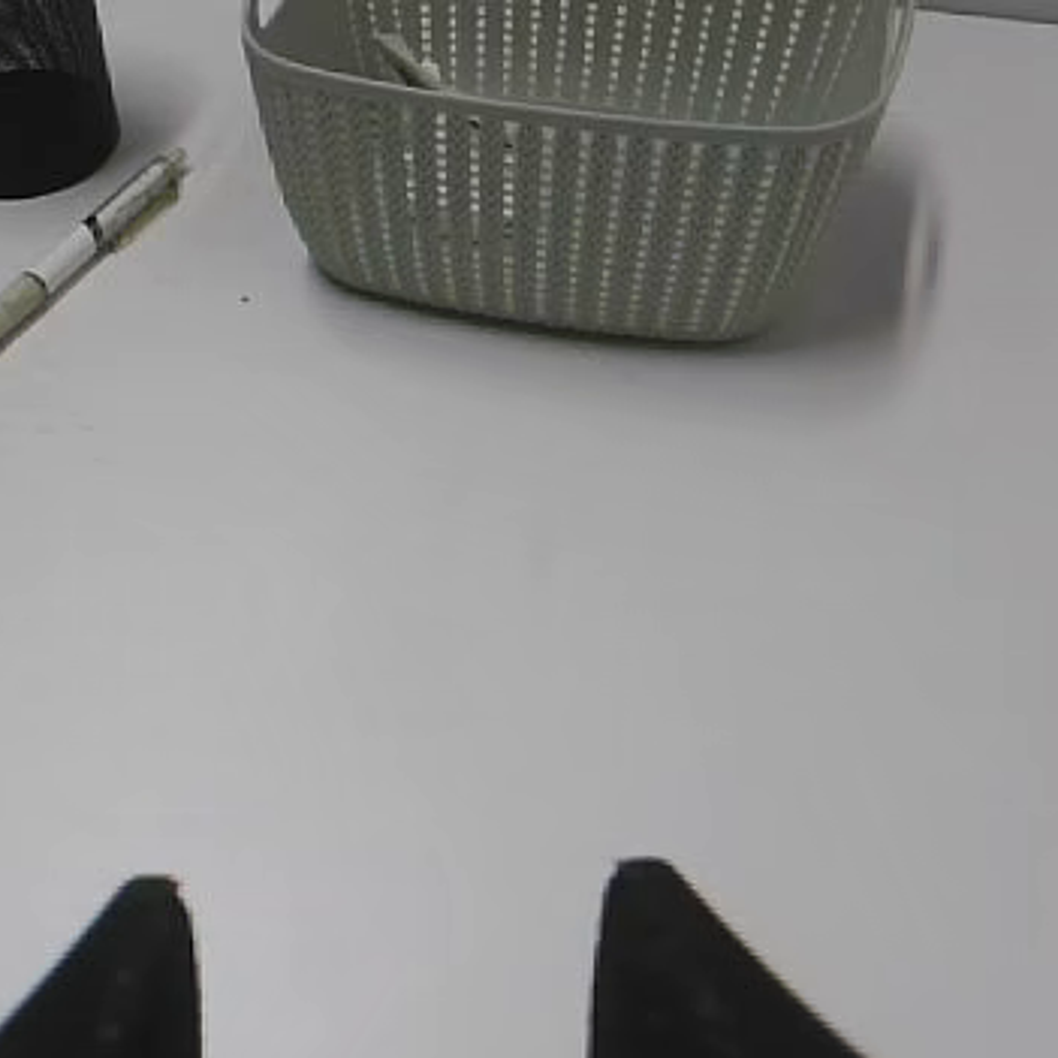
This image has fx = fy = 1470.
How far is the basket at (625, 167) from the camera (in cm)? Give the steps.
Actual size ≈ 18.4 cm
Edge pixels: (275, 170), (851, 170)
Size in the image = 851 - 275 = 576 px
Depth = focal length * actual size / size in the image = 1470 * 18.4 / 576 = 47.0 cm
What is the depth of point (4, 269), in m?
0.543
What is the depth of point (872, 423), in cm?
48.0
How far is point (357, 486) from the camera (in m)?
0.469
